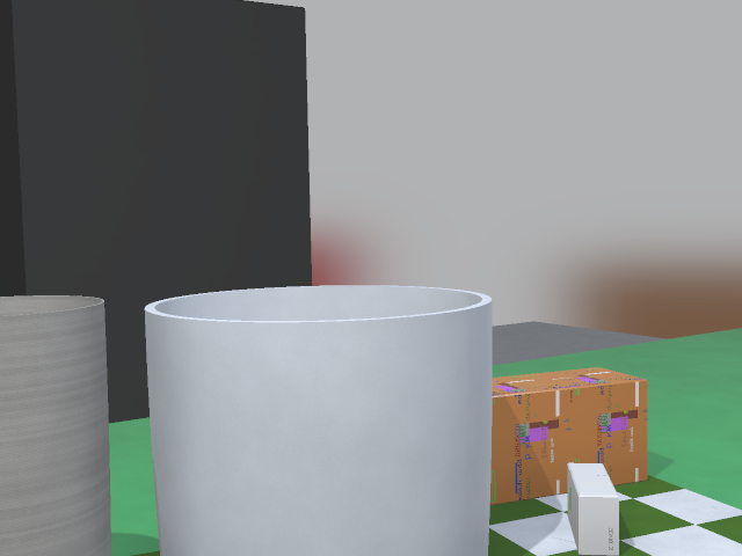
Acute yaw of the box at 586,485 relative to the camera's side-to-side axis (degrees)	83 deg
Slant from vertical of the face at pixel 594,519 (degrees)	0 deg
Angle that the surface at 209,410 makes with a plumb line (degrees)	1 deg
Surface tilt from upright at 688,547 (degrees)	90 deg
